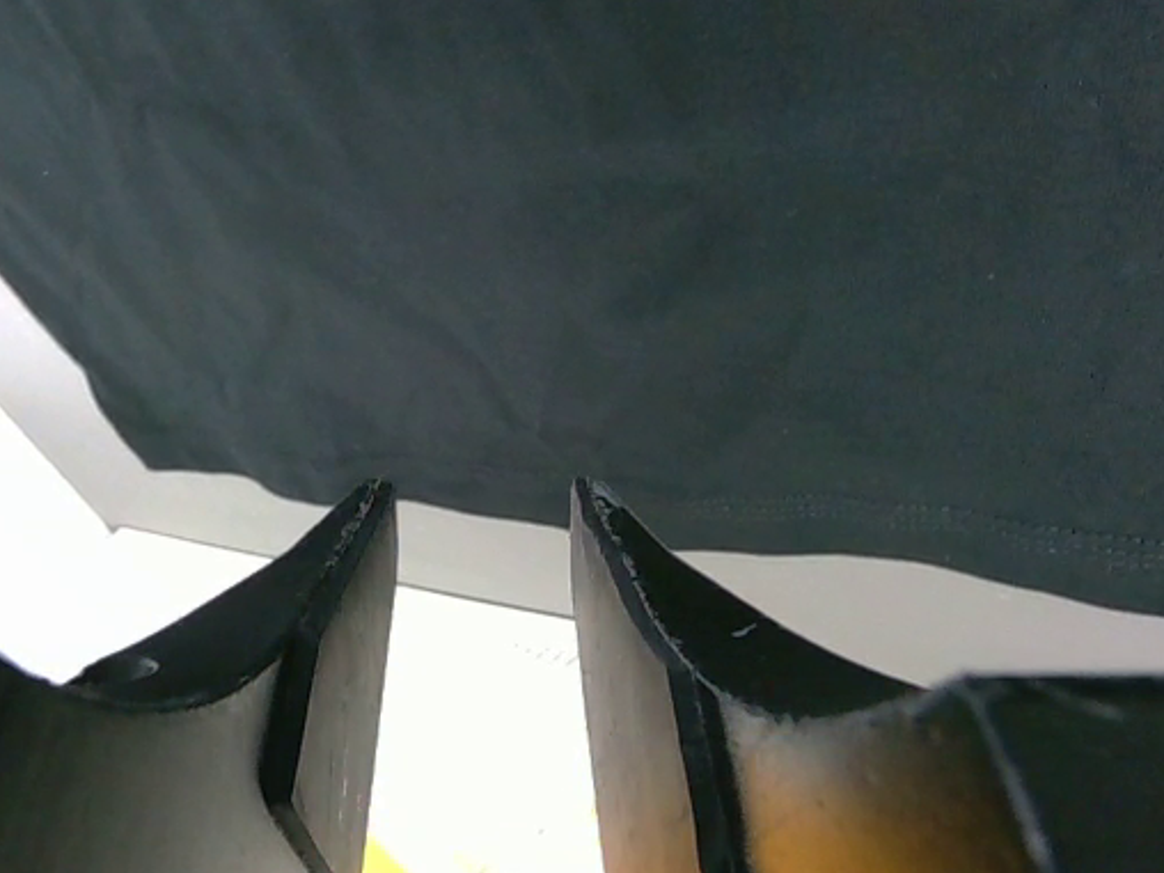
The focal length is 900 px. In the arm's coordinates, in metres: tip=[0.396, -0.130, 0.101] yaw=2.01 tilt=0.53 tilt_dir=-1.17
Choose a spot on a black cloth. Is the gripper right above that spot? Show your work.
Black cloth: pixel (729, 179)
Spot straight below the gripper: (663, 242)
Gap right in the image ~ 0.010 m
Gap up in the image ~ 0.019 m
Image right, in the arm's axes = (cos(yaw), sin(yaw)) = (cos(2.01), sin(2.01)) = (-0.425, 0.905)
Image up, in the arm's axes = (-sin(yaw), cos(yaw)) = (-0.905, -0.425)
Move = gap right * image right + gap up * image up = 0.010 * (-0.425, 0.905) + 0.019 * (-0.905, -0.425) = (-0.021, 0.001) m
Target = tip + move = (0.396, -0.130) + (-0.021, 0.001) = (0.375, -0.129) m
Length of the move = sqrt((-0.021)**2 + 0.001**2) = 0.021 m
Lined up (within 0.02 m)? 0.021 >= 0.02, so no
